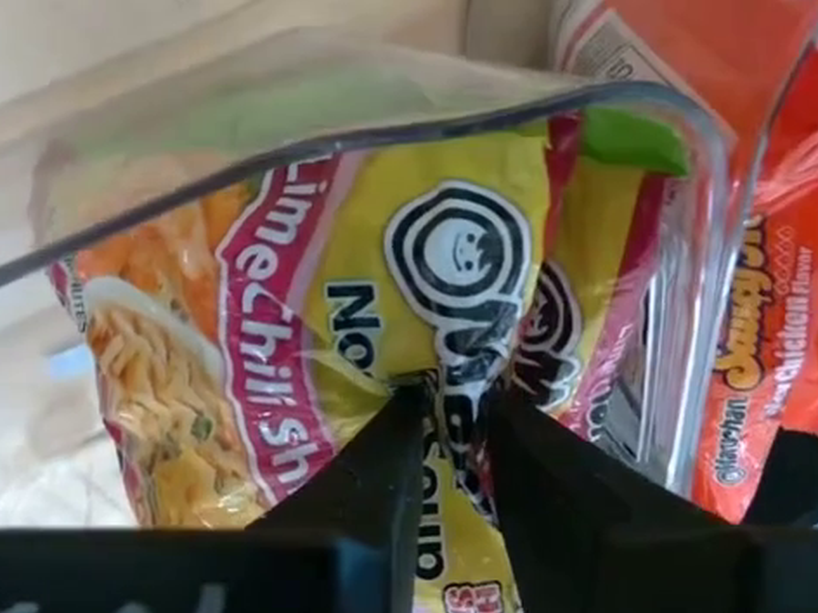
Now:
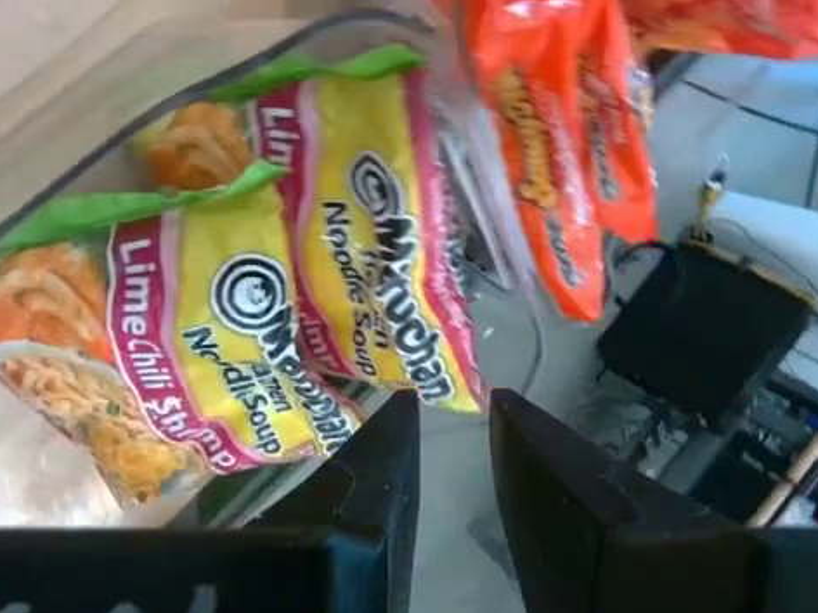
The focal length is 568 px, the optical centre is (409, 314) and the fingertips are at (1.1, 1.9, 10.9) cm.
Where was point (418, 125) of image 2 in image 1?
[638, 252]
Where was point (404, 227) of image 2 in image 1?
[562, 371]
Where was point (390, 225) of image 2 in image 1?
[541, 361]
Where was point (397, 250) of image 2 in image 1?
[541, 393]
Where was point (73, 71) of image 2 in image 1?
[203, 53]
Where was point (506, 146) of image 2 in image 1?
[728, 303]
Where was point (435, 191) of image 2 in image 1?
[619, 340]
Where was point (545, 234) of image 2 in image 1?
[720, 418]
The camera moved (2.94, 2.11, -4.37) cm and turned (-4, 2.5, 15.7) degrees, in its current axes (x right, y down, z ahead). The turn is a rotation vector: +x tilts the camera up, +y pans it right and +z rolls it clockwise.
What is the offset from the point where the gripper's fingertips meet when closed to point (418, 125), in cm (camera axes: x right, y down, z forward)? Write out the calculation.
In image 1: (638, 252)
Lens distortion: small
Corrected for the turn = (638, 252) rotated by (4, -2.5, -15.7) degrees = (582, 157)
Shift in x = 582 - 418 = 164 px
Pixels from centre = 582 - 409 = 173 px
Depth = (focal length * move right - pixels from centre * move ahead) / shift = (568 * 2.94 - 173 * (-4.37)) / 164 = (1669.92 - (-756.01)) / 164 = 2425.93 / 164 = 14.8 cm
Right of the camera = (x - centre x) * depth / focal length = (418 - 409) * 14.8 / 568 = 0.2 cm
Down from the camera = (y - centre y) * depth / focal length = (125 - 314) * 14.8 / 568 = -4.9 cm
Offset = (right, down, depth) - fingertips = (0.2, -4.9, 14.8) - (1.1, 1.9, 10.9) = (-0.9, -6.8, 3.9) cm
Between the fingers? no
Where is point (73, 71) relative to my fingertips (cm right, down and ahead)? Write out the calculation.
In image 1: (203, 53)
Lens distortion: small, but the parallax is too slight for a reliable depth
Estimated depth ≈ 17.8 cm
Right of the camera ≈ -10.7 cm
Down from the camera ≈ -7.7 cm
Offset = (right, down, depth) - fingertips = (-10.7, -7.7, 17.8) - (1.1, 1.9, 10.9) = (-11.8, -9.6, 6.9) cm
Between the fingers? no
